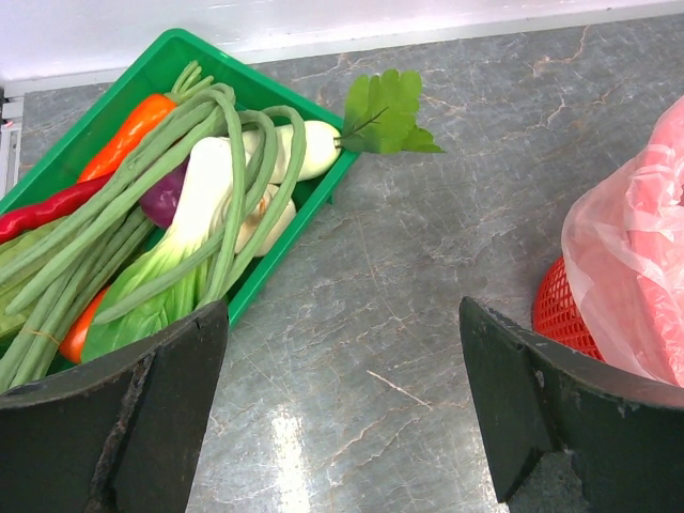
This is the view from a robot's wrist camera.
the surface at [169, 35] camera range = 42.9 centimetres.
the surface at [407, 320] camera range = 40.8 centimetres.
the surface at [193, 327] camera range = 11.7 centimetres.
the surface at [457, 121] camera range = 47.2 centimetres.
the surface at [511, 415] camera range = 10.3 centimetres.
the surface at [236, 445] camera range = 37.6 centimetres.
